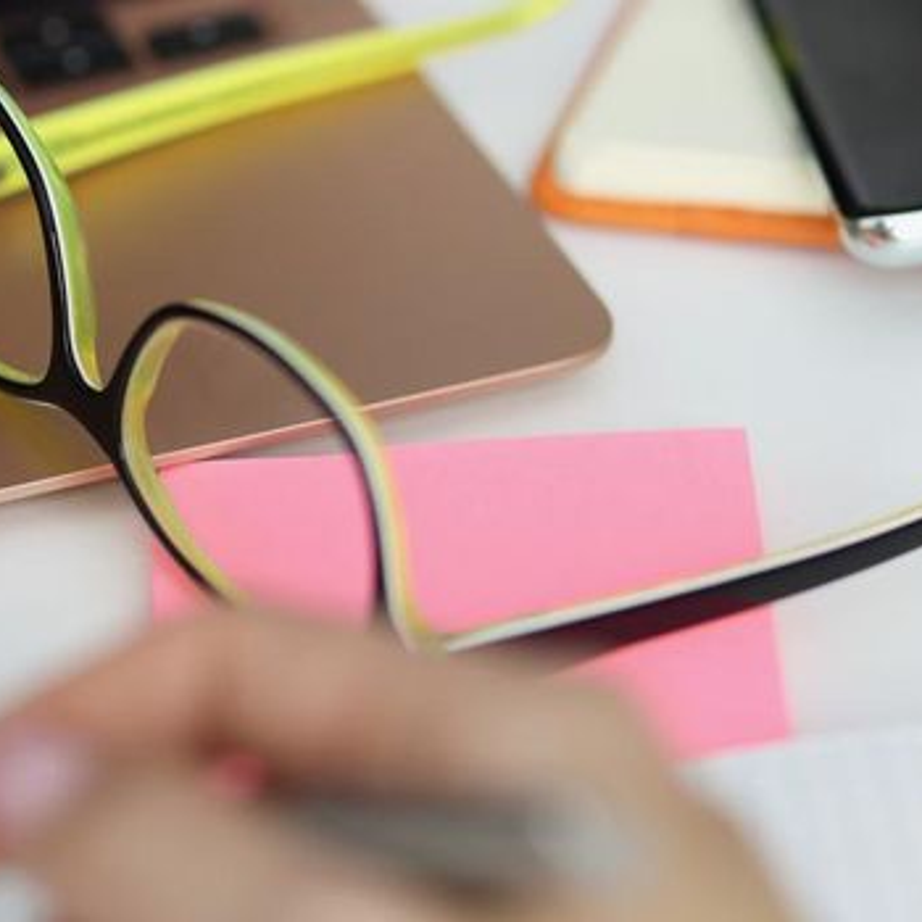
longest dimension the pink sticky note
1: 4.7 cm
2: 7.9 cm
2
I want to know how far the eyeglasses near <146, 380> is from the pink sticky note near <517, 551>.
1: 3.2 cm
2: 1.8 cm
3: 9.7 cm
4: 5.5 cm
4
Along the viewing direction, how far away is the glasses temple arm near <920, 520>?
1: 47.0 cm
2: 78.0 cm
1
